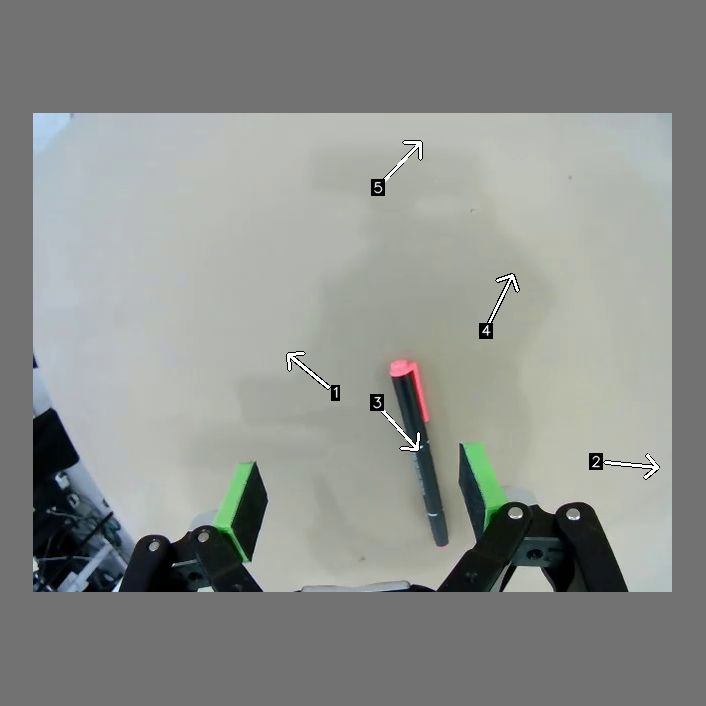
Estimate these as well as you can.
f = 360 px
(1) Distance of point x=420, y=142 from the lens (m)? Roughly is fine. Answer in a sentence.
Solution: From where the picture was taken, point x=420, y=142 is about 0.15 metres away.
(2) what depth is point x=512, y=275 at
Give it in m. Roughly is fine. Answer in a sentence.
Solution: The image puts point x=512, y=275 at a depth of 0.16 metres.
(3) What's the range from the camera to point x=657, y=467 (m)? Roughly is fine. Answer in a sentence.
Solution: The distance between the camera and point x=657, y=467 comes out to 0.18 metres.
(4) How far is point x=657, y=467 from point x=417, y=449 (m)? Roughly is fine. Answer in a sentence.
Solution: As the crow flies, point x=657, y=467 to point x=417, y=449 is 0.18 metres.
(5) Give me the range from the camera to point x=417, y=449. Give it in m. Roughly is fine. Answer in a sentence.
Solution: As far as I can tell, point x=417, y=449 is 0.19 metres from the camera.
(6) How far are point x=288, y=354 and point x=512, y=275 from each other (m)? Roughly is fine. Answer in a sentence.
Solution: The real-world distance between point x=288, y=354 and point x=512, y=275 is approximately 0.12 metres.
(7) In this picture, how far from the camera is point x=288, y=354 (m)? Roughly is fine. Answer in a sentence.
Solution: Point x=288, y=354 has a depth from the camera of 0.19 metres.
